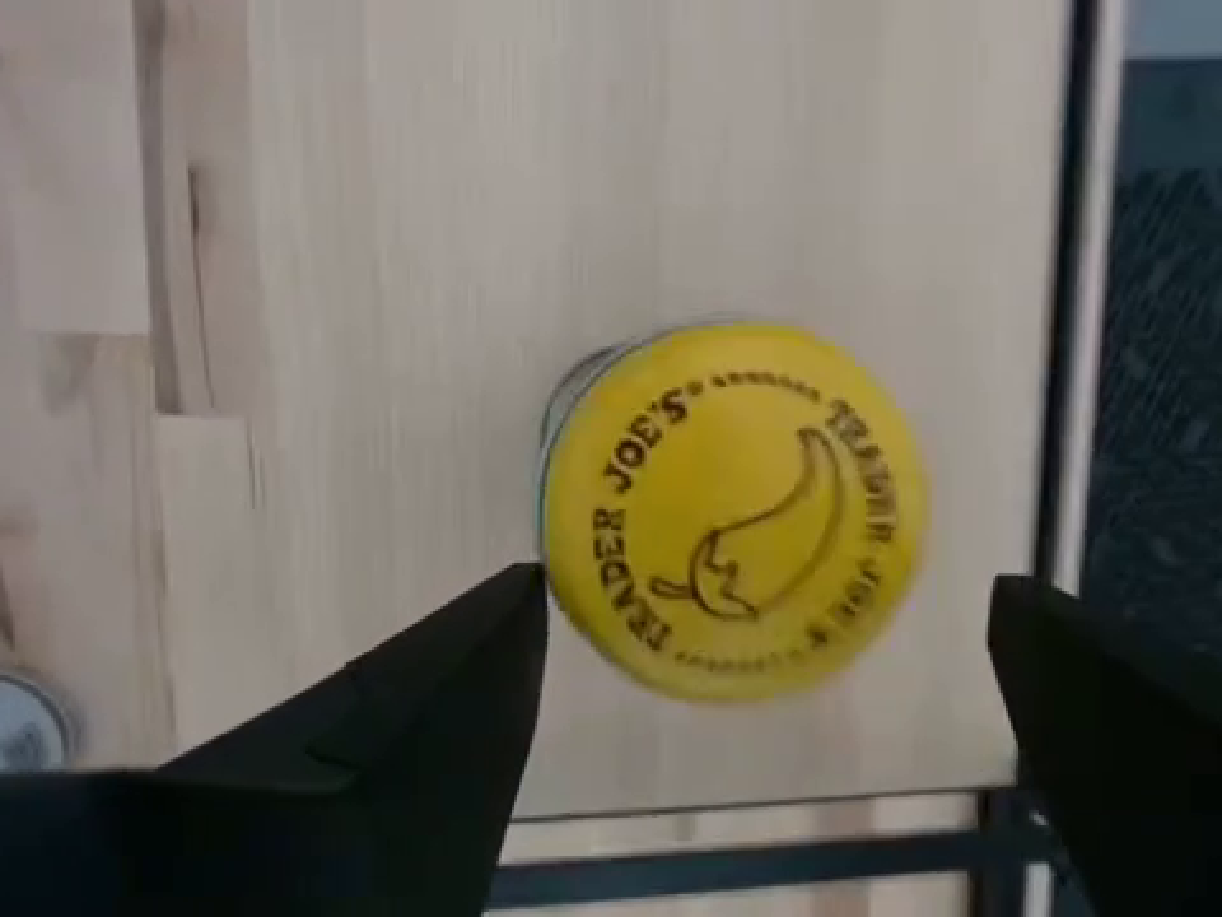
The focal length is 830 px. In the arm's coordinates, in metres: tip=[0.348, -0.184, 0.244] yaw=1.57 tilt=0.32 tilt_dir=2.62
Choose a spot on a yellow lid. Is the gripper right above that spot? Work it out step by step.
Yellow lid: at (734, 505)
Going straight down, the gripper lands at: (776, 605)
Offset right in the picture: about -0.008 m
Offset up in the picture: about 0.015 m
Picture right, in the arm's axes = (cos(yaw), sin(yaw)) = (cos(1.57), sin(1.57)) = (0.001, 1.000)
Picture up, in the arm's axes = (-sin(yaw), cos(yaw)) = (-1.000, 0.001)
Move = offset right * picture right + offset up * picture up = -0.008 * (0.001, 1.000) + 0.015 * (-1.000, 0.001) = (-0.015, -0.008) m
Goal = tip + move = (0.348, -0.184) + (-0.015, -0.008) = (0.333, -0.192) m
Length of the move = sqrt((-0.015)^2 + (-0.008)^2) = 0.017 m
Lined up (within 0.02 m)? 0.017 < 0.02, so yes
